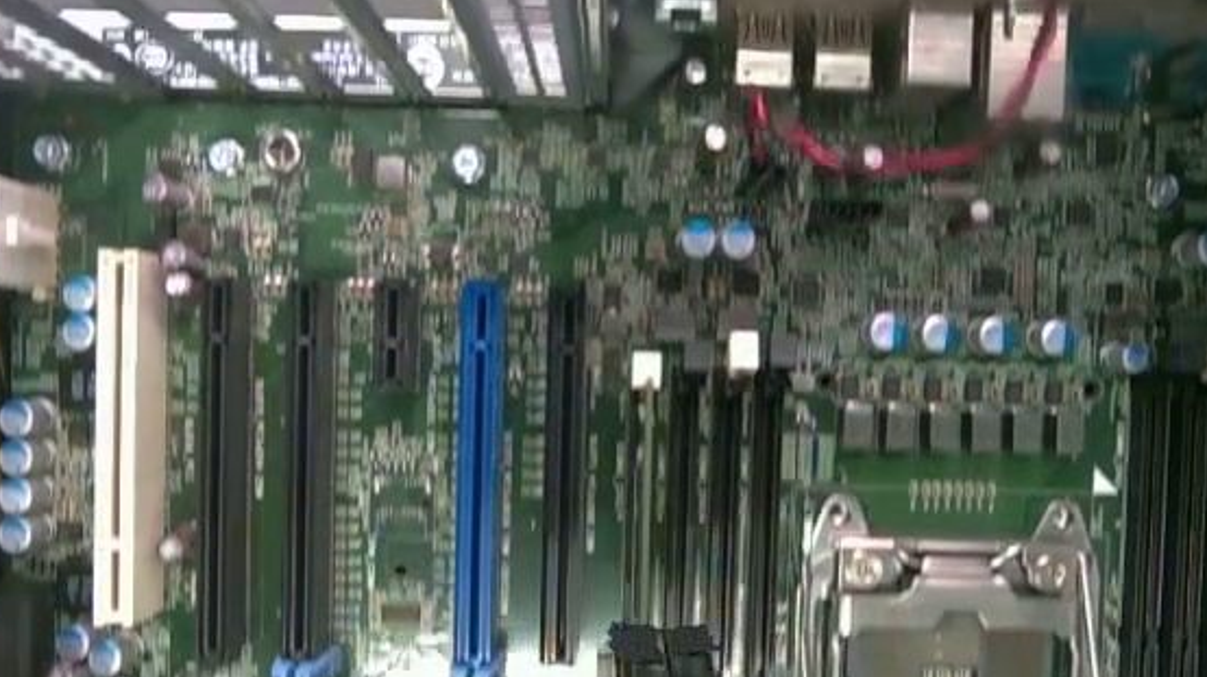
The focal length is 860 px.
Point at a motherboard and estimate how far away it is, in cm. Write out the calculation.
Location: (471, 390)
Edge pixels: (54, 486), (1126, 425)
Size in the image = √((1126 − 54)² + (486 − 425)²) = 1074 px
Real size ≈ 26.3 cm
Depth = focal length × real size / size in the image = 860 × 26.3 / 1074 = 21.1 cm
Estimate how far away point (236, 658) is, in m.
0.21
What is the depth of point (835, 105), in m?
0.21
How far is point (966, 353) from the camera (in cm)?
21.0
